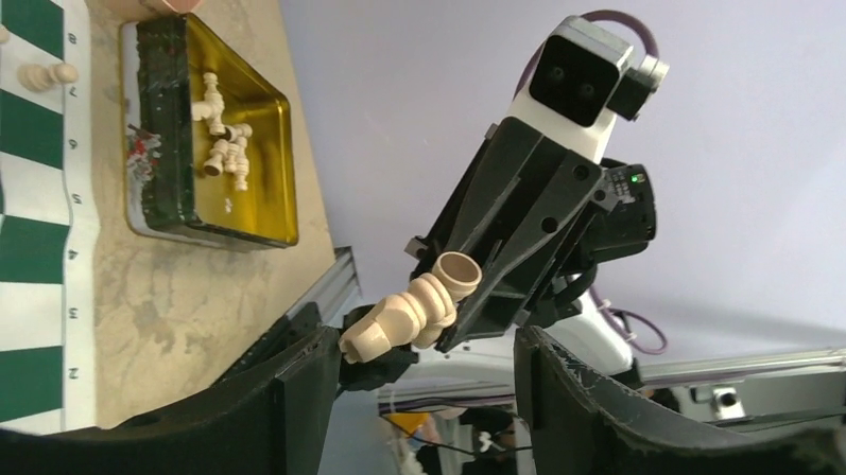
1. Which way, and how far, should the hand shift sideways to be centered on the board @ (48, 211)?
left by 9.4 in
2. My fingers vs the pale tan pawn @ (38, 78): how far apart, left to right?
left by 9.4 in
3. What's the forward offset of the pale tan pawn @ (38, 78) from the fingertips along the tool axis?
7.0 in
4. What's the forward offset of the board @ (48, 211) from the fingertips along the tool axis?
4.9 in
